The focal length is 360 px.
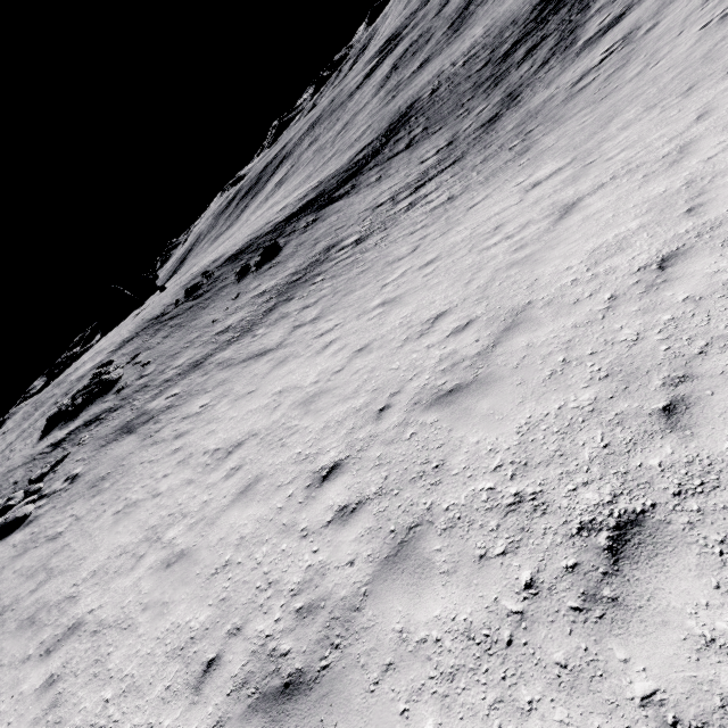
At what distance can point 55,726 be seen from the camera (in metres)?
5.13

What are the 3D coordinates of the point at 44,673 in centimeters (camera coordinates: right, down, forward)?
(-546, 531, 623)

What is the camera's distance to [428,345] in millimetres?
7590

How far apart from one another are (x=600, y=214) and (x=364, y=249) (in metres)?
12.6

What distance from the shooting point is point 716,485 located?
2.85 metres

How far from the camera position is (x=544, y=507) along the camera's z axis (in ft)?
11.6

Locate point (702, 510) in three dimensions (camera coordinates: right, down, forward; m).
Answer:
(2.58, 1.12, 2.78)

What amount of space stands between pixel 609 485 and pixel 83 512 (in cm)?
1370

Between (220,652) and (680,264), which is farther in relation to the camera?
(680,264)

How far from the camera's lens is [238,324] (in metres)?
20.1

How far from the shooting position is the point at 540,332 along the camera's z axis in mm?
5715

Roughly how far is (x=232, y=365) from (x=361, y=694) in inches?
528

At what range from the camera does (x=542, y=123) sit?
52.0 ft

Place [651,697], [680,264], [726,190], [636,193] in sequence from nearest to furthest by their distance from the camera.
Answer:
1. [651,697]
2. [680,264]
3. [726,190]
4. [636,193]

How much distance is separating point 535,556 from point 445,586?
908 millimetres

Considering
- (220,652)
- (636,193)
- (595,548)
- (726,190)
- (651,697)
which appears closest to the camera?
(651,697)

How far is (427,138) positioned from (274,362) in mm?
23206

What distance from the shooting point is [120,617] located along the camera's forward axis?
247 inches

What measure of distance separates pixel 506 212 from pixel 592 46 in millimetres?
14754

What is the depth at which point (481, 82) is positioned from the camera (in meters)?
26.5

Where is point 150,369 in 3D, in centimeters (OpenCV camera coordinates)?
(-1262, 30, 2153)

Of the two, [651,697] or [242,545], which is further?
[242,545]

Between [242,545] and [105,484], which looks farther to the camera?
[105,484]
